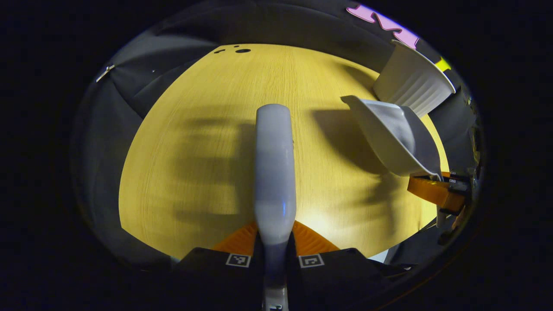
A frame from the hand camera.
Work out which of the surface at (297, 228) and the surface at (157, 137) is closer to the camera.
surface at (297, 228)
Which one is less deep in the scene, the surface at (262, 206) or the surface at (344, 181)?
surface at (262, 206)
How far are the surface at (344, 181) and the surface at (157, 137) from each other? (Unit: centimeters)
31
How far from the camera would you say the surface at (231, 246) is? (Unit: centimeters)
8
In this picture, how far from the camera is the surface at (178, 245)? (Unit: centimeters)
12
